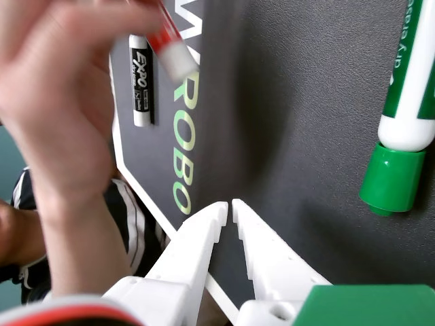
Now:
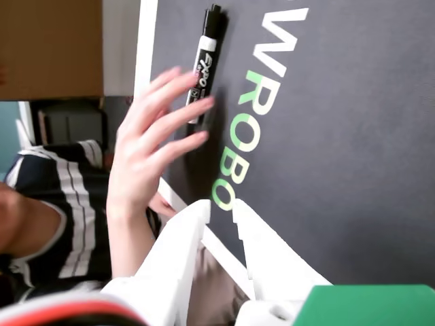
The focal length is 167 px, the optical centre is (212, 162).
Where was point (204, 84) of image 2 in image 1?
[144, 84]
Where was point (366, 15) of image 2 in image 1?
out of view
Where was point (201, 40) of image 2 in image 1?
[130, 40]
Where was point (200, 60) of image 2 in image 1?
[133, 59]
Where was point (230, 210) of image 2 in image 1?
[188, 214]
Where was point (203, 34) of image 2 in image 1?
[130, 32]
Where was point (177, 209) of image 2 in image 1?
[155, 214]
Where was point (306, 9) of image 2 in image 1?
out of view
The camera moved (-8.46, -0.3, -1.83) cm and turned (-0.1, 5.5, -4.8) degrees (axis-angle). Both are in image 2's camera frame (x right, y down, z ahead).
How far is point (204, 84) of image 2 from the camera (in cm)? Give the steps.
Same point in image 1: (144, 84)
Lens distortion: small
With the camera's turn undone = (144, 84) rotated by (0.1, -5.5, 4.8) degrees = (132, 74)
Shift in x = 132 − 204 = -72 px
Pixels from centre = 132 − 212 = -80 px
Depth = (focal length × move right − pixels from centre × move ahead) / shift = (167 × (-8.46) − (-80) × (-1.83)) / (-72) = (-1412.82 − 146.4) / (-72) = -1559.22 / (-72) = 21.7 cm
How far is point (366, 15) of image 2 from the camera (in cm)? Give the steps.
Same point in image 1: out of view, so can't triangulate
Depth by eye ≈ 11.1 cm
